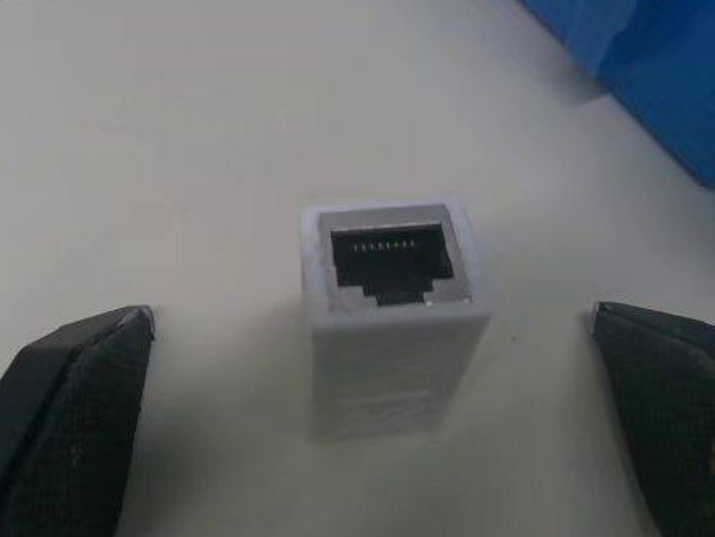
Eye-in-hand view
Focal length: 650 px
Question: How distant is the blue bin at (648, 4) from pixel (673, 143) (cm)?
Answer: About 2.8 cm.

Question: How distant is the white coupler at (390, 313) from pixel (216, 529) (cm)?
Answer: About 3.8 cm.

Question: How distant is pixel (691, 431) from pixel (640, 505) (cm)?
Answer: About 2.1 cm.

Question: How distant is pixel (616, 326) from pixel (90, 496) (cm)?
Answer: About 7.2 cm.

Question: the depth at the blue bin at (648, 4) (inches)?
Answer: About 4.5 in.

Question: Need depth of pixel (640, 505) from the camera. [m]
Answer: About 0.092 m.

